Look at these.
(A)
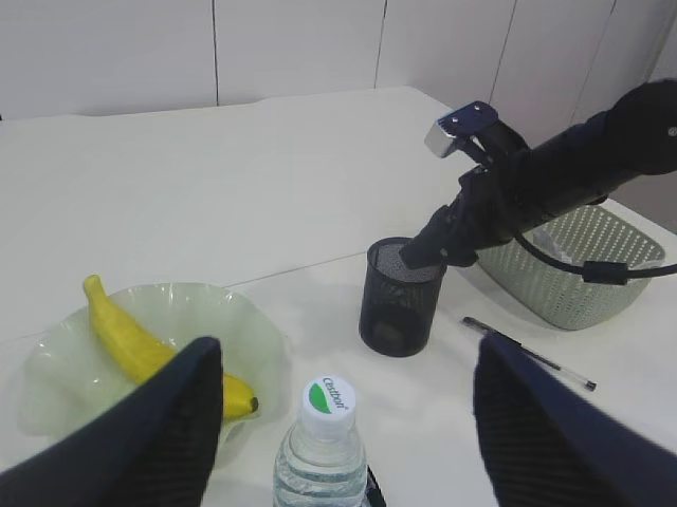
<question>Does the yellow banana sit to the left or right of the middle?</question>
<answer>left</answer>
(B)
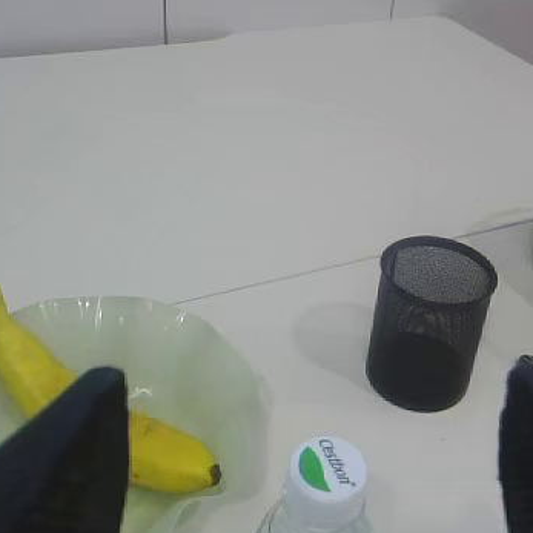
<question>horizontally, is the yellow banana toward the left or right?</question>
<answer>left</answer>
